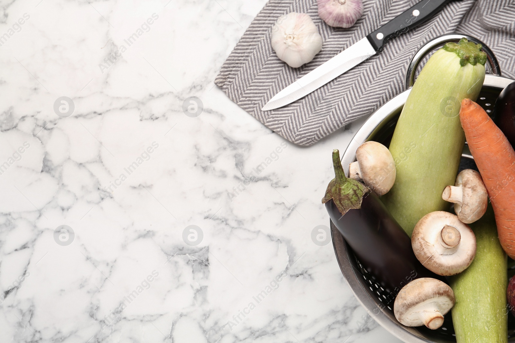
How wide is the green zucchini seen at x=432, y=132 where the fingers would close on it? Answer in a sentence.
The width of the green zucchini seen at x=432, y=132 is 5.8 cm.
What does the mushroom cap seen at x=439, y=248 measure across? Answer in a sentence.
To grasp the mushroom cap seen at x=439, y=248, the gripper must open about 5.6 cm.
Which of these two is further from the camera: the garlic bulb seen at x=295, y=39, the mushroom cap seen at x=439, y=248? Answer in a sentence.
Comparing the mushroom cap seen at x=439, y=248 and the garlic bulb seen at x=295, y=39, the more distant object is the garlic bulb.
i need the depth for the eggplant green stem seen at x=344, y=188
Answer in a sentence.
The distance between the camera and the eggplant green stem seen at x=344, y=188 comes out to 40.9 cm.
